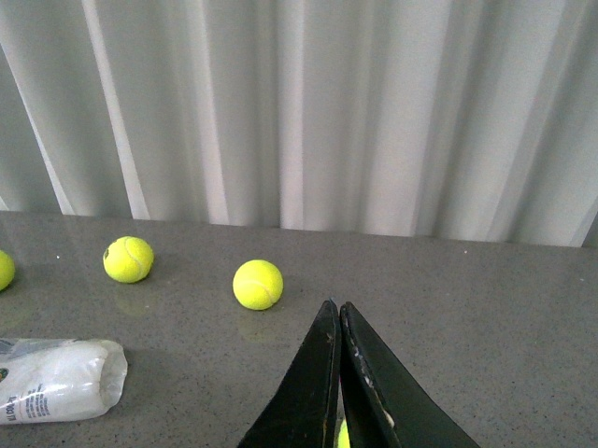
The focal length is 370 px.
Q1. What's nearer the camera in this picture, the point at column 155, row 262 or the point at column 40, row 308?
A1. the point at column 40, row 308

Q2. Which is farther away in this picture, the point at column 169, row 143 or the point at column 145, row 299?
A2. the point at column 169, row 143

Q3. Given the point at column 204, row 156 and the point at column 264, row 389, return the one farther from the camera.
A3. the point at column 204, row 156

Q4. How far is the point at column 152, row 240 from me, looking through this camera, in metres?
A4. 0.671 m

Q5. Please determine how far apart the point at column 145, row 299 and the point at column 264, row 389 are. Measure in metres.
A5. 0.237 m

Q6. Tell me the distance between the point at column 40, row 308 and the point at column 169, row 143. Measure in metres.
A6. 0.341 m

